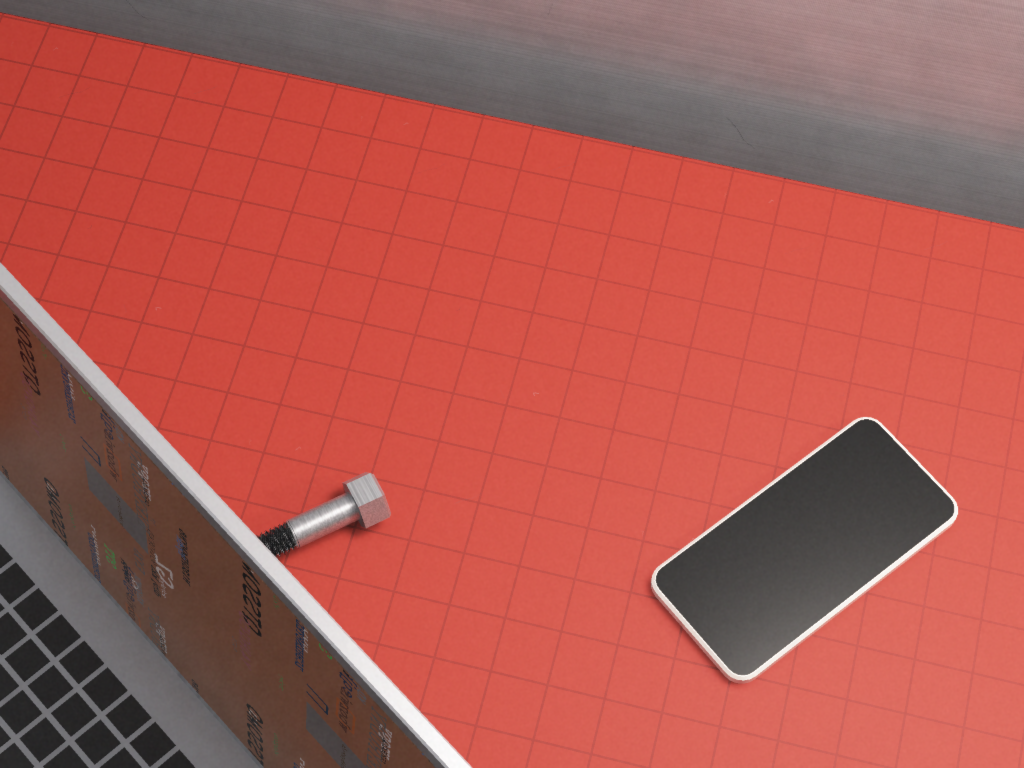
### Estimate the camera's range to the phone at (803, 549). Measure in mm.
1075

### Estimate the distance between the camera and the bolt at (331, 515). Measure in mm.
1071

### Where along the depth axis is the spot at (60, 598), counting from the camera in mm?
1058

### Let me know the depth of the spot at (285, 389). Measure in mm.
1126

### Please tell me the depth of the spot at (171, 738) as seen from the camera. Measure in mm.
1025

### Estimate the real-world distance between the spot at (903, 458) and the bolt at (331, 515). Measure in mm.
299

